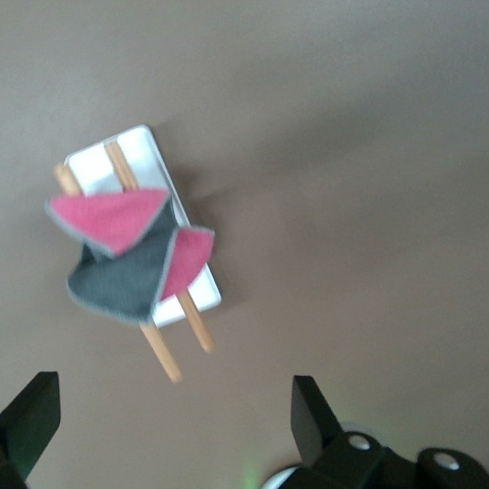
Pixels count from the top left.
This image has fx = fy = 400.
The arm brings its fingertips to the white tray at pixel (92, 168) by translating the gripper 114 mm left, 128 mm up and 297 mm forward.
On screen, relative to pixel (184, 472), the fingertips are higher.
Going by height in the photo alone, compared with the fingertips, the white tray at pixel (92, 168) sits higher.
